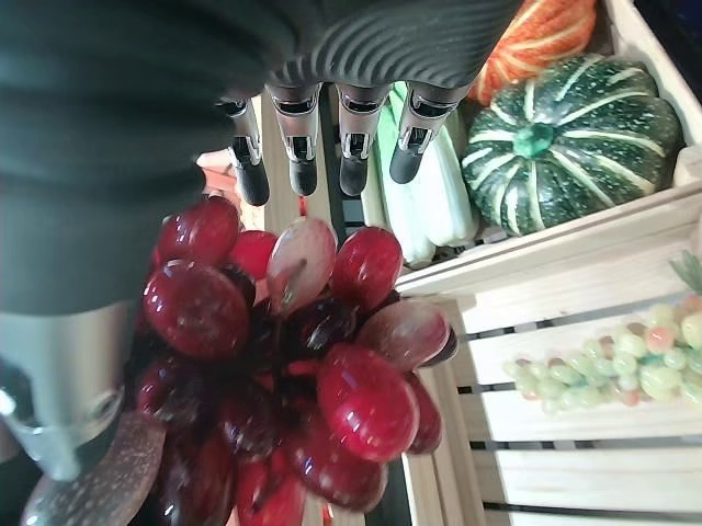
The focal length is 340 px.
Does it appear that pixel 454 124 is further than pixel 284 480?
Yes

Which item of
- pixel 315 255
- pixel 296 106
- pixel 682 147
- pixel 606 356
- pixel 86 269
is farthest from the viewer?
pixel 606 356

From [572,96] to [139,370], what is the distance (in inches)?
19.00

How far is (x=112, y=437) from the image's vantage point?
0.266 feet

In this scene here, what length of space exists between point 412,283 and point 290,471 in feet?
1.303

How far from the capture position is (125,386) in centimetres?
8.3

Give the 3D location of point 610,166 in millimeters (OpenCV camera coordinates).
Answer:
(280, -119, 353)

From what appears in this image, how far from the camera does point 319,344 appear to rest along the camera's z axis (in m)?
0.096

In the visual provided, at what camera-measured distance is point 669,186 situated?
35.4 cm

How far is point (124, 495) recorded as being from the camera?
8.1 centimetres

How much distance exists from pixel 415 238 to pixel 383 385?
0.455m

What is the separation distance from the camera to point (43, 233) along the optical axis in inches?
1.82

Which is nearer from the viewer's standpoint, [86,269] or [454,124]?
[86,269]

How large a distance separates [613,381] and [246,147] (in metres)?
0.446

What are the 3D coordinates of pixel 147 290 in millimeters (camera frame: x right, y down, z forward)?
(-45, 2, 85)

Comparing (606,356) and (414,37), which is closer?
(414,37)

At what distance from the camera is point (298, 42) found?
0.199ft

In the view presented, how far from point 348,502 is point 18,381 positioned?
73mm

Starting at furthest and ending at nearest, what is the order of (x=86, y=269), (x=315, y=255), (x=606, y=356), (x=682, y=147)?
(x=606, y=356) > (x=682, y=147) > (x=315, y=255) > (x=86, y=269)

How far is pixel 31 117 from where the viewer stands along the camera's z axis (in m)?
0.039

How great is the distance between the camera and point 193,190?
5.9 centimetres

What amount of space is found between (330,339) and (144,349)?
0.159 ft

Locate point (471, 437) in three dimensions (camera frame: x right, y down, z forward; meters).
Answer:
(0.197, 0.221, 0.503)
